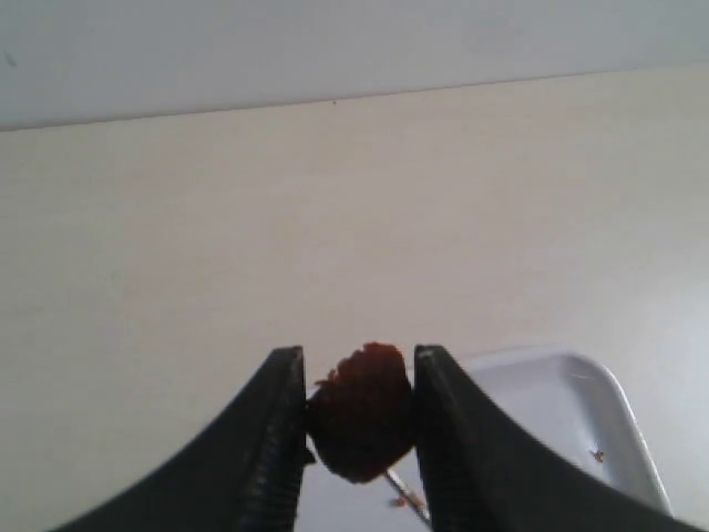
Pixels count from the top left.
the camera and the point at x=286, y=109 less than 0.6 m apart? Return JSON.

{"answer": true}

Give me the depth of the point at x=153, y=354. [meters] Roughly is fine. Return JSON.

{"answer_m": 0.24}

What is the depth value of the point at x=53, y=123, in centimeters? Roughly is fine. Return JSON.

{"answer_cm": 28}

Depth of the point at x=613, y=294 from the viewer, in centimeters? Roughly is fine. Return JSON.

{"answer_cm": 33}

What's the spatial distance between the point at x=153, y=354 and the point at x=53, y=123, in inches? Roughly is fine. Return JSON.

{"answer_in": 5}

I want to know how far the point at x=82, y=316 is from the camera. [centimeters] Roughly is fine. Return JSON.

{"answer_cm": 24}

